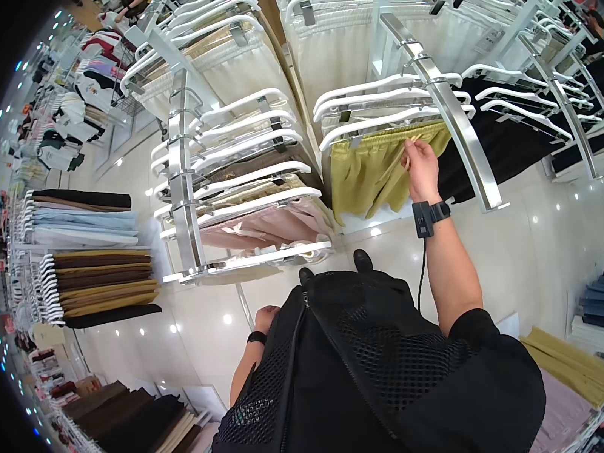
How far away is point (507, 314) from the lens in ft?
3.731

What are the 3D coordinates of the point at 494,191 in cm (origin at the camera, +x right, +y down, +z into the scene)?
(24.3, -4.8, 21.8)

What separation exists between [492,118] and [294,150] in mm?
500

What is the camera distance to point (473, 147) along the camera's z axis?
0.226 meters

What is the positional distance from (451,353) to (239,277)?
0.616 m

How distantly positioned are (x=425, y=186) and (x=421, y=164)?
47 mm

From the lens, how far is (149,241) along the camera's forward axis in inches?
61.58

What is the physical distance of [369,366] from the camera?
0.207 meters

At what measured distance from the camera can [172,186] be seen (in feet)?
0.990

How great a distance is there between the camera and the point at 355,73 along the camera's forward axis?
1.651ft

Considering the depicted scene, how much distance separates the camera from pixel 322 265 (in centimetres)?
151.1

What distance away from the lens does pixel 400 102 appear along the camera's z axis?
0.452 meters

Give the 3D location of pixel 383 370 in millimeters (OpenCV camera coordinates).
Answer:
(79, 149, 194)

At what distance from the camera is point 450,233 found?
1.252ft

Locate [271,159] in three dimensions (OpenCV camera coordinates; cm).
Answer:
(-6.9, -14.6, 48.8)

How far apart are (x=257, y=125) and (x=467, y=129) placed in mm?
458

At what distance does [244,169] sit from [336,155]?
208mm
